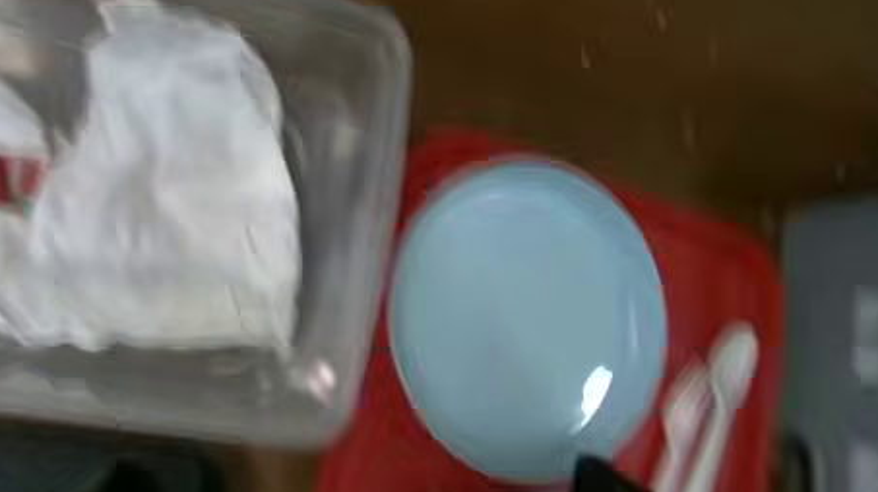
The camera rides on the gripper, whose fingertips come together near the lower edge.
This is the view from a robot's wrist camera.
Euclidean distance to the pale blue plate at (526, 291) from fingertips - 30.6 cm.
